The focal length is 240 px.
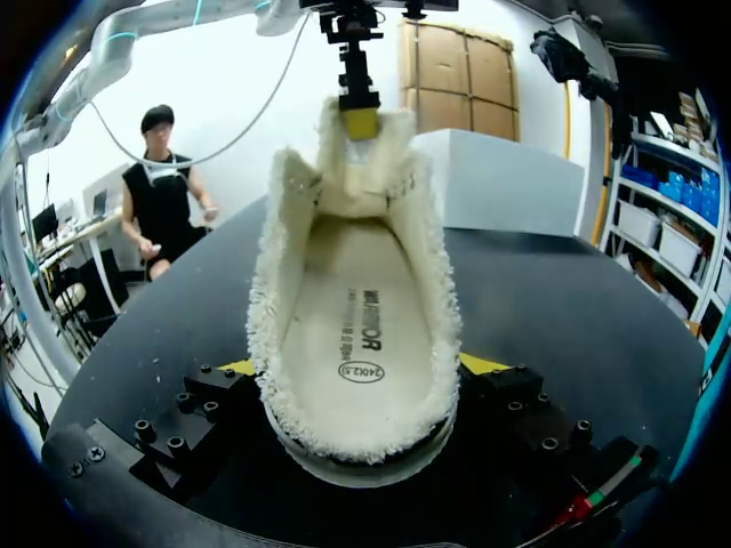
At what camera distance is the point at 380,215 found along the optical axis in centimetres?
17.2

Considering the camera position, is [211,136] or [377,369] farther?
[211,136]

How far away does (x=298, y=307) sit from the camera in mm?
118

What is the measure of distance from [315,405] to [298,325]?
0.043 metres

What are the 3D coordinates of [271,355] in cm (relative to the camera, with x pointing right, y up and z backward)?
(-3.2, -2.9, -7.5)

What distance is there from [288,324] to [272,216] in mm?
48

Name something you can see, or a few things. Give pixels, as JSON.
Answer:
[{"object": "shoe", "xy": [356, 287]}]

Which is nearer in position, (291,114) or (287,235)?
(287,235)

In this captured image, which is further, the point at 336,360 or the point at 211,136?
the point at 211,136

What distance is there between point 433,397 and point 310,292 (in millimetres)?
84

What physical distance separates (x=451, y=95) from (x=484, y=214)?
4.227 ft

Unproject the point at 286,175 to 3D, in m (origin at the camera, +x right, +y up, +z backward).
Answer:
(-0.037, 0.045, -0.103)

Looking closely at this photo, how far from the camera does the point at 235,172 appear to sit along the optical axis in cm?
137.1

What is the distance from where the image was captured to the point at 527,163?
279mm

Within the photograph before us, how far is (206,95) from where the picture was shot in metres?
1.070

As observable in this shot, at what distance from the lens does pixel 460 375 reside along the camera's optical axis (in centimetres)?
8.7

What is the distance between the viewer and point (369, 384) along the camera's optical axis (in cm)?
8.4

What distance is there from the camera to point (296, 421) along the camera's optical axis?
0.204ft
